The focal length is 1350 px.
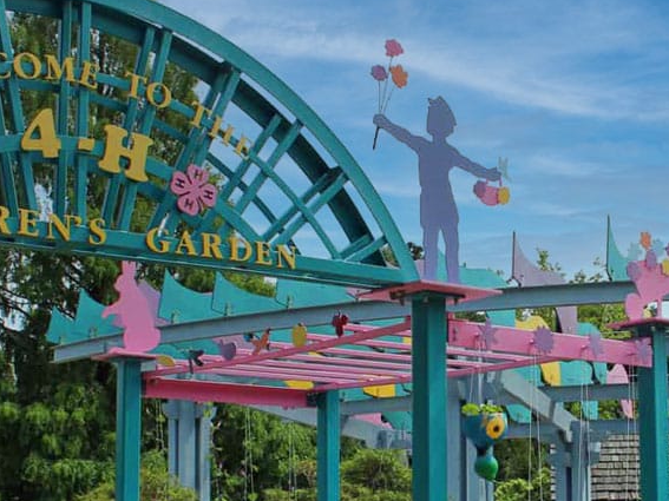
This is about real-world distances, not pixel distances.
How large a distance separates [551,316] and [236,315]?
23.9 ft

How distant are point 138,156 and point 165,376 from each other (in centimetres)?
339

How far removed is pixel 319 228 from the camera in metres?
6.88

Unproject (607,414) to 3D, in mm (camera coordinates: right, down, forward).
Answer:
(6753, 4059, 32836)

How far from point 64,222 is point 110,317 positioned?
2.93 m

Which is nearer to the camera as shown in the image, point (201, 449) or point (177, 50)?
point (177, 50)

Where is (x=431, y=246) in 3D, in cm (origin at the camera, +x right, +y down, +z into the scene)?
(50, -2, 693)

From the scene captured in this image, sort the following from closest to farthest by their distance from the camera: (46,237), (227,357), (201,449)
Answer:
(46,237), (227,357), (201,449)

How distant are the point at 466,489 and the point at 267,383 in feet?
18.5

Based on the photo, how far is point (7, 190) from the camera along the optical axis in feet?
19.6

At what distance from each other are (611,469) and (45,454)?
10.5 m

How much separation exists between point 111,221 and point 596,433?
13151 millimetres

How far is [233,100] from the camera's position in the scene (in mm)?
7005

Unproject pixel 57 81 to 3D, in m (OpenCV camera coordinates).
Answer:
(-1.23, -0.75, 6.26)

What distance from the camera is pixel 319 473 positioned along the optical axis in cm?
1029

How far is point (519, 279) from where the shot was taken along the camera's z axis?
516 inches

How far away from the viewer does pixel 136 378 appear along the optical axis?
919cm

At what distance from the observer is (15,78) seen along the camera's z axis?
6103mm

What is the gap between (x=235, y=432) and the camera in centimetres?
2643

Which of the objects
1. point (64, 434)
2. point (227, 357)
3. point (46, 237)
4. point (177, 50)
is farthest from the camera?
point (64, 434)

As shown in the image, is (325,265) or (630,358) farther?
(630,358)

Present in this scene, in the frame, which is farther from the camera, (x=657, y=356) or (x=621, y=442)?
(x=621, y=442)

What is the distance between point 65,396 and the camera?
83.4 ft
